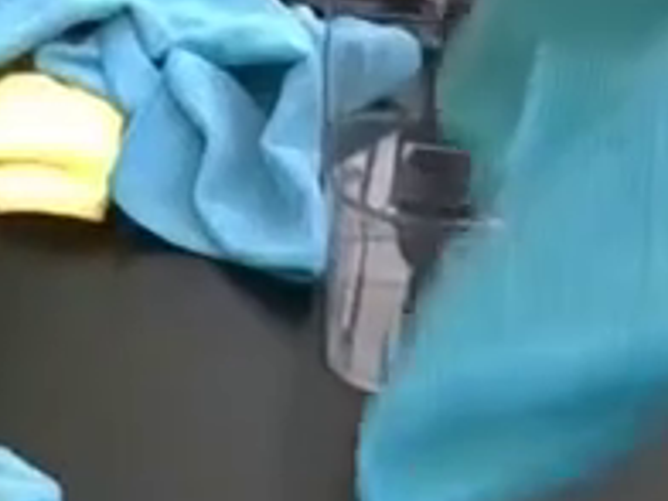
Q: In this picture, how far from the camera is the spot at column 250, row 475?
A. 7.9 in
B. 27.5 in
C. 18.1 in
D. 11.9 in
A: C.
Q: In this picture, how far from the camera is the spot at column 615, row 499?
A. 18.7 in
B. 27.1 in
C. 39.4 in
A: A.
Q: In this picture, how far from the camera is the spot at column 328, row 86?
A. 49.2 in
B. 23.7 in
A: B.
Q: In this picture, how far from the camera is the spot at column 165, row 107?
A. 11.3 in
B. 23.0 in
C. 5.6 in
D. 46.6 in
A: B.
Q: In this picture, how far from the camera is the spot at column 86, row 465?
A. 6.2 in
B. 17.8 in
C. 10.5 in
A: B.
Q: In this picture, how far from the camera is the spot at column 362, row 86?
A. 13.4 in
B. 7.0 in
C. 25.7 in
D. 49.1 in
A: C.
